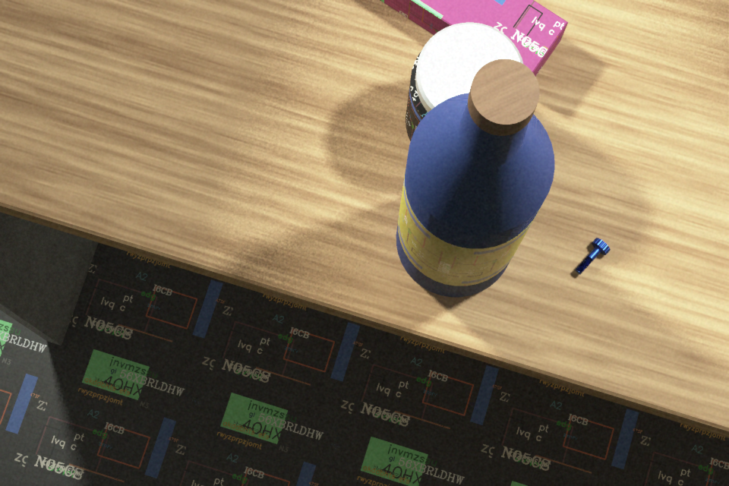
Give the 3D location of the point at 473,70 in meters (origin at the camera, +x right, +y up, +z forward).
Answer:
(0.064, 0.101, 0.818)

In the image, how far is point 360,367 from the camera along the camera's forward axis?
1.789m

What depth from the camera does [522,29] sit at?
89.4cm

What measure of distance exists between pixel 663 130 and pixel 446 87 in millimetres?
181

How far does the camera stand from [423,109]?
32.72 inches

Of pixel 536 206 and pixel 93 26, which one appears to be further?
pixel 93 26

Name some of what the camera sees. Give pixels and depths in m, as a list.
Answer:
- bottle (474, 182): 0.678 m

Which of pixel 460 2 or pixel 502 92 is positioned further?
pixel 460 2

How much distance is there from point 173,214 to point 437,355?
0.932 metres

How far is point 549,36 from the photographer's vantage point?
893 mm

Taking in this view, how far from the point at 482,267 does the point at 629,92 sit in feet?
0.649

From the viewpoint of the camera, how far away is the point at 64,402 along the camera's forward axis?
5.827 feet

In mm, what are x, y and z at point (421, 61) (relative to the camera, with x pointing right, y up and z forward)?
(34, 107, 819)

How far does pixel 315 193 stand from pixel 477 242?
0.656 ft

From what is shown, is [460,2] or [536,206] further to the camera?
[460,2]

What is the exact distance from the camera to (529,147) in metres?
0.678

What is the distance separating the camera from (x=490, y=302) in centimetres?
89.2

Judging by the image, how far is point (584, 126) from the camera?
917mm
